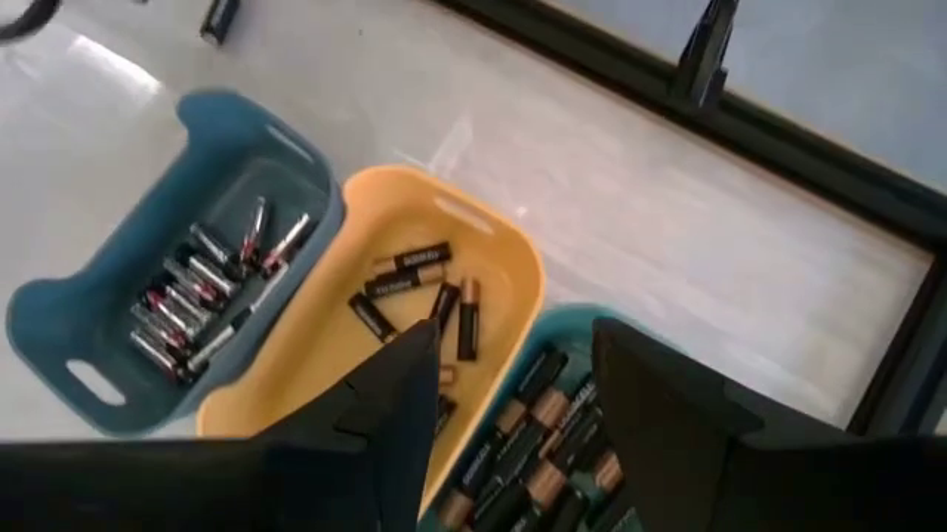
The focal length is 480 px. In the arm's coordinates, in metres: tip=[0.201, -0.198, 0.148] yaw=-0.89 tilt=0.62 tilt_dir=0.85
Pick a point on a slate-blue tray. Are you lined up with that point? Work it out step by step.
Slate-blue tray: at (163, 281)
Going straight down, the gripper lands at: (526, 368)
Error right in the picture ≈ -0.204 m
Error up in the picture ≈ 0.047 m
Picture right, in the arm's axes = (cos(yaw), sin(yaw)) = (cos(-0.89), sin(-0.89)) = (0.629, -0.777)
Picture up, in the arm's axes = (-sin(yaw), cos(yaw)) = (0.777, 0.629)
Move = error right × picture right + error up × picture up = -0.204 × (0.629, -0.777) + 0.047 × (0.777, 0.629) = (-0.092, 0.188) m
Target = tip + move = (0.201, -0.198) + (-0.092, 0.188) = (0.109, -0.010) m
Length of the move = √((-0.092)² + 0.188²) = 0.209 m
Lined up (within 0.02 m)? 0.209 ≥ 0.02, so no
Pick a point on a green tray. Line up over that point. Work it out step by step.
Green tray: at (548, 429)
Going straight down, the gripper lands at: (526, 368)
Error right in the picture ≈ 0.009 m
Error up in the picture ≈ -0.029 m
Picture right, in the arm's axes = (cos(yaw), sin(yaw)) = (cos(-0.89), sin(-0.89)) = (0.629, -0.777)
Picture up, in the arm's axes = (-sin(yaw), cos(yaw)) = (0.777, 0.629)
Move = error right × picture right + error up × picture up = 0.009 × (0.629, -0.777) + (-0.029) × (0.777, 0.629) = (-0.017, -0.025) m
Target = tip + move = (0.201, -0.198) + (-0.017, -0.025) = (0.184, -0.223) m
Length of the move = √((-0.017)² + (-0.025)²) = 0.030 m
Lined up before the move (within 0.02 m)? 0.030 ≥ 0.02, so no
